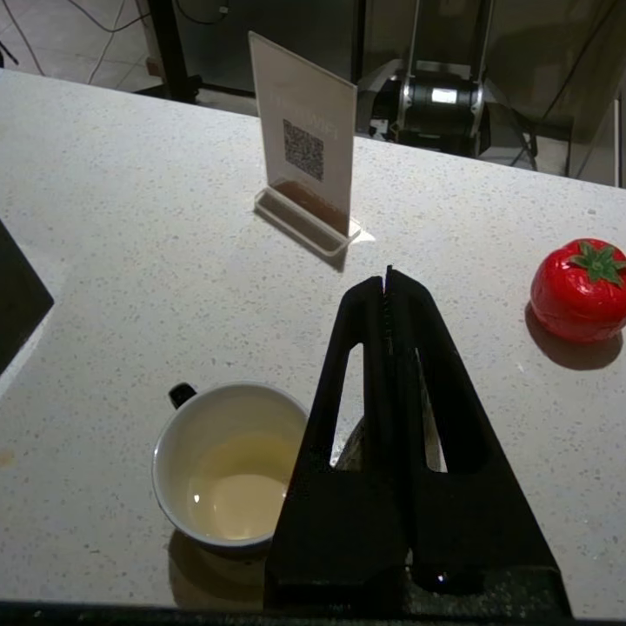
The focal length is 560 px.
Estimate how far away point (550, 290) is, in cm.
42.0
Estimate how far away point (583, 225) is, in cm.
52.0
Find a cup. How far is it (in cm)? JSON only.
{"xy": [230, 437], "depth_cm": 34.7}
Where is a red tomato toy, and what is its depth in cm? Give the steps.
Pixel: (586, 279)
Edges: (563, 337), (609, 244)
Span in pixels = sqrt((609 - 563)^2 + (337 - 244)^2) = 104 px
True span: about 7.9 cm
Depth = focal length * true span / span in pixels = 560 * 7.9 / 104 = 42.5 cm
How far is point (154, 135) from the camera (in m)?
0.584
